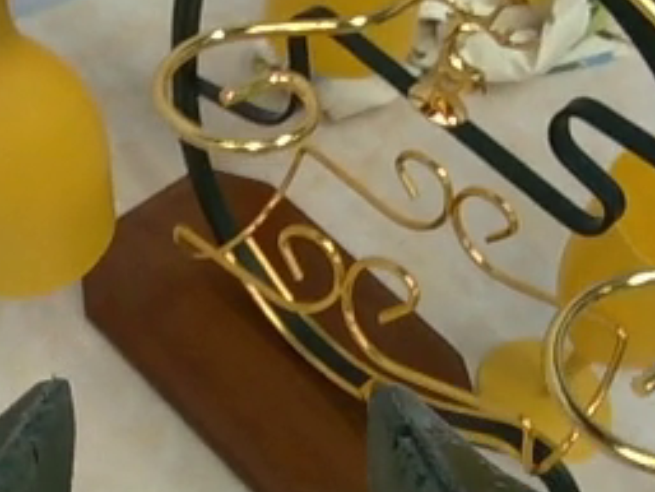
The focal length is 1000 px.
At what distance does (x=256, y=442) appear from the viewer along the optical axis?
481 millimetres

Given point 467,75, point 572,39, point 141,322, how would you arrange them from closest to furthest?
point 467,75 → point 141,322 → point 572,39

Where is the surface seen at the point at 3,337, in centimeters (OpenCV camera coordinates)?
(-16.7, 4.7, 49.8)

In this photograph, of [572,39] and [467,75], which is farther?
[572,39]

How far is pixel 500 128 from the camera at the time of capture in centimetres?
66.4

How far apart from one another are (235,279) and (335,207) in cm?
9.4

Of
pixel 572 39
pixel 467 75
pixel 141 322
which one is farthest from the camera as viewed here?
pixel 572 39

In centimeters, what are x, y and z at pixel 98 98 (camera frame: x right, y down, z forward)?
(-14.2, -9.1, 60.5)

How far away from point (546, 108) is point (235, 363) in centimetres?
30.4

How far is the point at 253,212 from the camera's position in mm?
557

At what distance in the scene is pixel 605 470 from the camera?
0.53 metres

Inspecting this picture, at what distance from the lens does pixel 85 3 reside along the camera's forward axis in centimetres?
65.1

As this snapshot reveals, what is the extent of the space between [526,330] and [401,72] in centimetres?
25.0

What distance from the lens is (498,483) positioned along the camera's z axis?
10.5cm

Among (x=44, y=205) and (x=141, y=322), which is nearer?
(x=44, y=205)

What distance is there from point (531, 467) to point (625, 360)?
0.208ft

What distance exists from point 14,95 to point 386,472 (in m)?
0.27

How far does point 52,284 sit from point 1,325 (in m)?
0.10

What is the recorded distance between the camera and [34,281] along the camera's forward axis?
1.347ft

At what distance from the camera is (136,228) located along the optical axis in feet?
1.76

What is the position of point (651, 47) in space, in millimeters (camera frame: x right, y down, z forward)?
(91, -56, 296)

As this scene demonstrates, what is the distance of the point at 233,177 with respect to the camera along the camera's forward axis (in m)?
0.57
